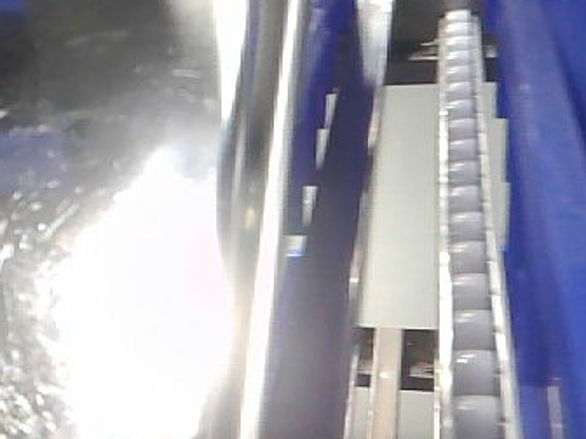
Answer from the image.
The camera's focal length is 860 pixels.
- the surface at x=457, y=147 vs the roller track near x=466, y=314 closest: The roller track near x=466, y=314.
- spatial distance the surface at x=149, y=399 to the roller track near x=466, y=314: 12 in.
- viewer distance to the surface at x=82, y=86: 9 in.
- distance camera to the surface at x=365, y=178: 23 in.
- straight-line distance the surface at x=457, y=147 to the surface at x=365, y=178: 4 in.
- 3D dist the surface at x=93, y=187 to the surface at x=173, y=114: 1 in.
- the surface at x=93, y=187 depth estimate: 9 in.
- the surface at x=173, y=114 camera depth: 9 in.
